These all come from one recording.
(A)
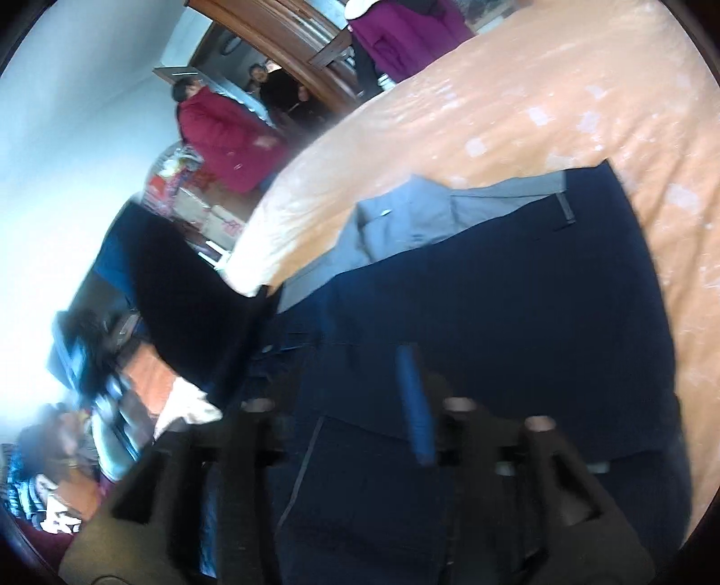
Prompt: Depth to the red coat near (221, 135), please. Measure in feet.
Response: 4.2

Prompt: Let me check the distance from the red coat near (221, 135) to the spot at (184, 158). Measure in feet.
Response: 1.9

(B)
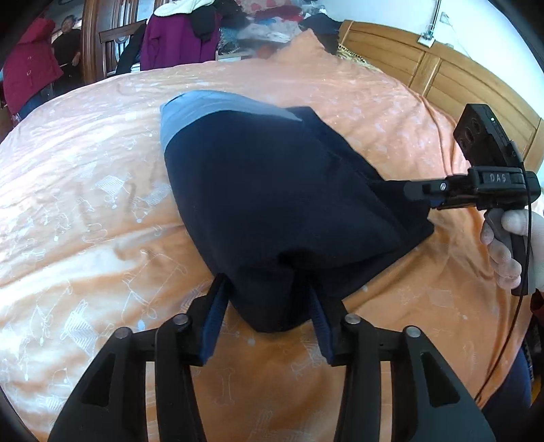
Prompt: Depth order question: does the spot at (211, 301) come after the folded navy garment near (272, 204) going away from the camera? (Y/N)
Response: N

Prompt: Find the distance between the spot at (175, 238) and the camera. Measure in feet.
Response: 0.6

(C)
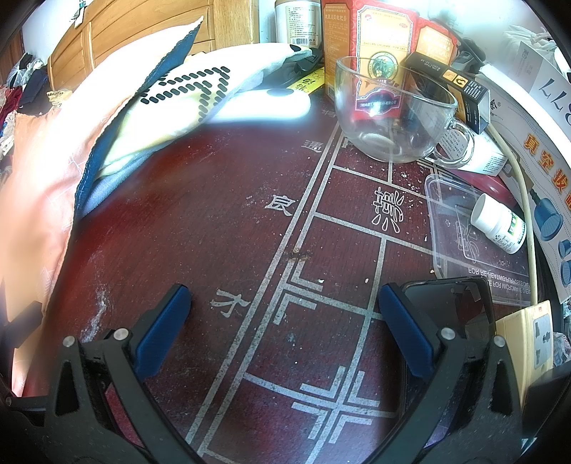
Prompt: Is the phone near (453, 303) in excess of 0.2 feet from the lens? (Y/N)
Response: Y

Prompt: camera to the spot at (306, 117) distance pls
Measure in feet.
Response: 0.7

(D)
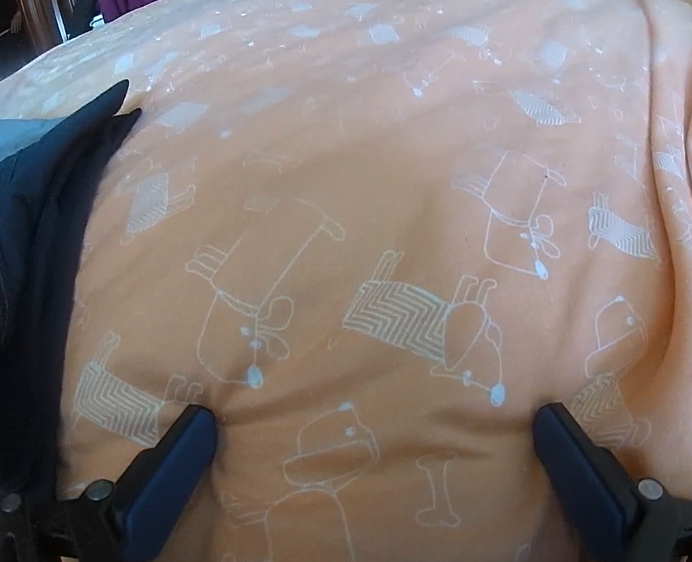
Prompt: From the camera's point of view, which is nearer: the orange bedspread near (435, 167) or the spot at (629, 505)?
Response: spot at (629, 505)

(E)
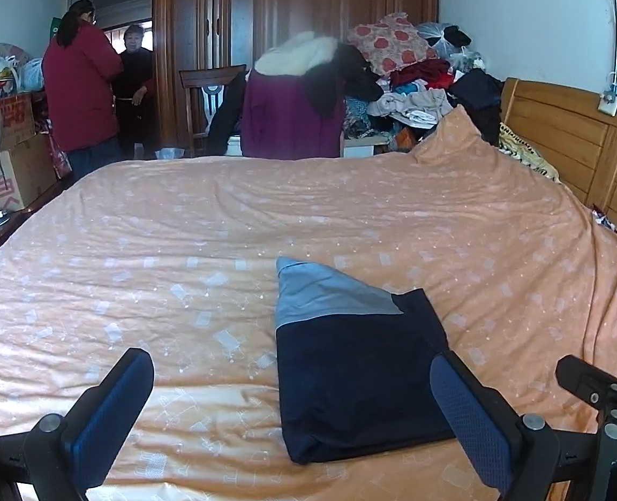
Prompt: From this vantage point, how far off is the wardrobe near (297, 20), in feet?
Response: 6.1

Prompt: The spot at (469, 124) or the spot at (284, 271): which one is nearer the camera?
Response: spot at (284, 271)

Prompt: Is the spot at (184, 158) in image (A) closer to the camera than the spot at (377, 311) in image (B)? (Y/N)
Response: N

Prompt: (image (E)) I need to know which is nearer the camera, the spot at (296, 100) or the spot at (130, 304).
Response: spot at (130, 304)

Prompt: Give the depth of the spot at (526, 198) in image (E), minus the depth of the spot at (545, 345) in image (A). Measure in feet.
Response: 2.4

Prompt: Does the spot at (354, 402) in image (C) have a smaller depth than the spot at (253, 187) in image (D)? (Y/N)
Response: Y

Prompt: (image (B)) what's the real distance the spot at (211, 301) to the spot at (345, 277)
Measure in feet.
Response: 0.3

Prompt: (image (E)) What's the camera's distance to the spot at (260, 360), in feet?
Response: 1.5

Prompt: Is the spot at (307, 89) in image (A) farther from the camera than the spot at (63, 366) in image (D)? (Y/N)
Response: Y

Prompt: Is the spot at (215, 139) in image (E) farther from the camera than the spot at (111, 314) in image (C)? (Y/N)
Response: Y

